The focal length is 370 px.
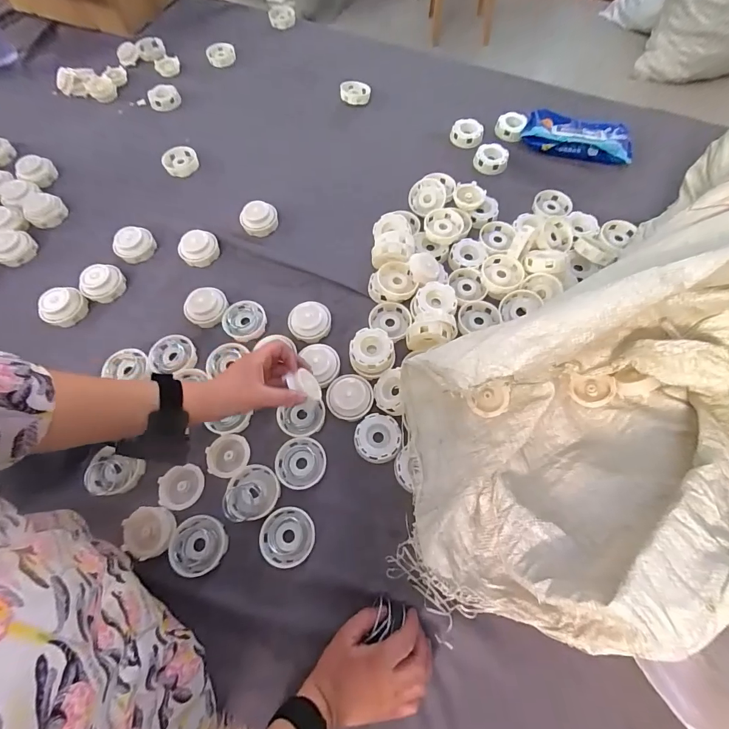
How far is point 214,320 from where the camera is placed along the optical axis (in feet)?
1.82

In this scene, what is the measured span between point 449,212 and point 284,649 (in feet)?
2.08

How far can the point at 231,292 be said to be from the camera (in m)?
0.59

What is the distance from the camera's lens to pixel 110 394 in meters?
0.35

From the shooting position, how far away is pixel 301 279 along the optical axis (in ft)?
1.94

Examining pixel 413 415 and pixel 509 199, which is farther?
pixel 509 199

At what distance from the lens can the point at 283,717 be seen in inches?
13.26

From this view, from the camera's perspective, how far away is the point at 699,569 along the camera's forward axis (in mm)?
280

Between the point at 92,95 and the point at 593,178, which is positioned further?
the point at 92,95

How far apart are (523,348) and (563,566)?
7.94 inches

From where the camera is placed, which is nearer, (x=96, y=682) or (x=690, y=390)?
(x=96, y=682)

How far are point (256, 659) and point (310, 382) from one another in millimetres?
301

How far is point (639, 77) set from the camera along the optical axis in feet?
5.85

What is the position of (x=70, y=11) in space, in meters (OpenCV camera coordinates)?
(-0.690, -0.832, 0.869)

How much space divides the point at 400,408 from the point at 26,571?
35.0cm

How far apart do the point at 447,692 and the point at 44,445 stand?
0.45 meters

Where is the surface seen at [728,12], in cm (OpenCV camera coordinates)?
(152.7, -147.7, 148.9)

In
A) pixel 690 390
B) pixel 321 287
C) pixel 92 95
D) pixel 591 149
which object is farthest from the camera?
pixel 92 95

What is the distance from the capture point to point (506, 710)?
380 millimetres

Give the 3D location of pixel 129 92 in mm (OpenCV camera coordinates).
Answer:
(-490, -571, 776)

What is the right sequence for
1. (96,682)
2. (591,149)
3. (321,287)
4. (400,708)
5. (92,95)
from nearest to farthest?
(96,682)
(400,708)
(321,287)
(591,149)
(92,95)

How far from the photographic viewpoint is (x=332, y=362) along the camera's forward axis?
51.2cm

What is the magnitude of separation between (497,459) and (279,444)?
0.26m
